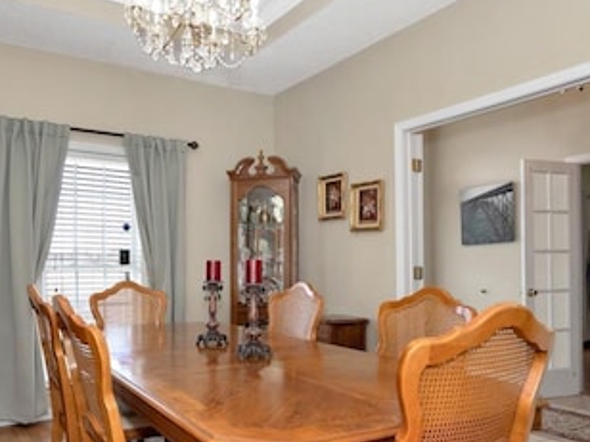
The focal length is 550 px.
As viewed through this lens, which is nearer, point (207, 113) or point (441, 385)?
point (441, 385)

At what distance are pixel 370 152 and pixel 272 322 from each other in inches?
67.6

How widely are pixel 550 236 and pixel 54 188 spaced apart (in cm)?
401

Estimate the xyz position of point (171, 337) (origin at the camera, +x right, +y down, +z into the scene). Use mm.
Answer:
(-603, 568, 2548)

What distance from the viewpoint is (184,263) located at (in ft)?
14.6

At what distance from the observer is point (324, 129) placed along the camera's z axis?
461 cm

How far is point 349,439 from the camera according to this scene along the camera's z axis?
1.20 metres

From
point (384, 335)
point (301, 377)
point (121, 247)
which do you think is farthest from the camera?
point (121, 247)

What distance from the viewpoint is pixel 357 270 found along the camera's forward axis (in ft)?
13.9

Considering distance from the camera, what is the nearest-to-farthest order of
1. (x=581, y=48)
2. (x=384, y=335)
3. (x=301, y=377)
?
(x=301, y=377)
(x=384, y=335)
(x=581, y=48)

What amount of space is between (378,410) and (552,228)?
4.00 m

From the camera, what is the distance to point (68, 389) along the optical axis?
184cm

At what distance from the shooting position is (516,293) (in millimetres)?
4849

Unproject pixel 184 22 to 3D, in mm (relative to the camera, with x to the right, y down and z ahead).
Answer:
(-495, -863, 2438)

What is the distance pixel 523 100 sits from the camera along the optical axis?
3286 mm

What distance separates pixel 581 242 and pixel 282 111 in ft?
9.28

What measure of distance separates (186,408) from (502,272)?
414 cm

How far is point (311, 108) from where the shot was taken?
477cm

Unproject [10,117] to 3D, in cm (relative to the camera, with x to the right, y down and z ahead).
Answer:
(-203, -73, 374)

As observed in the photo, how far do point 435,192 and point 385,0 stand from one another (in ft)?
7.98

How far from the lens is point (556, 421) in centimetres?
393

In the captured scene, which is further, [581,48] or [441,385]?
[581,48]
